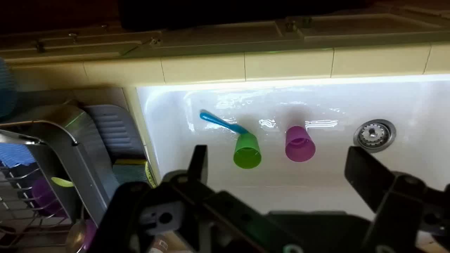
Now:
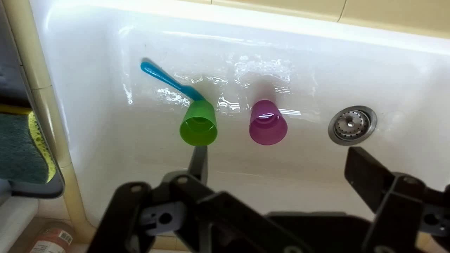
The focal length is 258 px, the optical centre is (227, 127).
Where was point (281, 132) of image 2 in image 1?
[311, 150]
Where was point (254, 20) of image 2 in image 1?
[274, 83]
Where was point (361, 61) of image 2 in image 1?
[369, 85]
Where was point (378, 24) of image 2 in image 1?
[359, 75]
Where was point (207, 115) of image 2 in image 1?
[251, 145]
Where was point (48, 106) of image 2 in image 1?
[149, 155]
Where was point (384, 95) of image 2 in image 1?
[395, 108]
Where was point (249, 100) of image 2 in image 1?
[283, 127]
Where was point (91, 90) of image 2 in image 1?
[170, 138]
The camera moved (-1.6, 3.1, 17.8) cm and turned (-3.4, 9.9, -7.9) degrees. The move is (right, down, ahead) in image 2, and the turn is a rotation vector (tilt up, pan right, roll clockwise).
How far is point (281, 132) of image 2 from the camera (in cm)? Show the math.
Match in image 1: (311, 150)
Lens distortion: small
Corrected for the turn = (311, 150) rotated by (3.4, -9.9, 7.9) degrees = (261, 142)
Parallax in x = 261 − 281 = -20 px
Pixels from centre = 261 − 227 = 34 px
Depth = (focal length × move right − pixels from centre × move ahead) / parallax = (258 × (-1.6) − 34 × 17.8) / (-20) = (-412.8 − 605.2) / (-20) = -1018 / (-20) = 50.9 cm
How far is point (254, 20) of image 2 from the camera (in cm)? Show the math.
Match in image 1: (274, 83)
Lens distortion: small
Corrected for the turn = (274, 83) rotated by (3.4, -9.9, 7.9) degrees = (236, 72)
Parallax in y = 72 − 20 = 52 px
Pixels from centre = 72 − 127 = -55 px
Depth = (focal length × move down − pixels from centre × move ahead) / parallax = (258 × 3.1 − (-55) × 17.8) / 52 = (799.8 − (-979)) / 52 = 1778.8 / 52 = 34.2 cm
